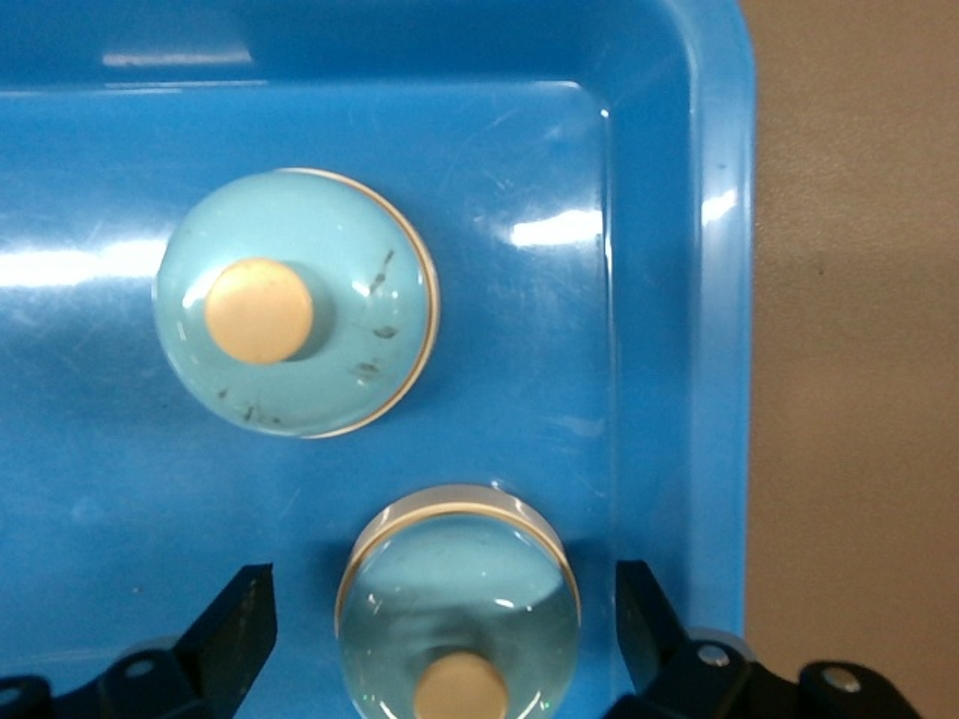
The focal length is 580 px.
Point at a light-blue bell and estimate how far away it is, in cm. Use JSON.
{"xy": [295, 304], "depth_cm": 10.9}
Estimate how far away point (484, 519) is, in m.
0.143
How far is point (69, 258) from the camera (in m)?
0.147
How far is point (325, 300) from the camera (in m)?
0.113
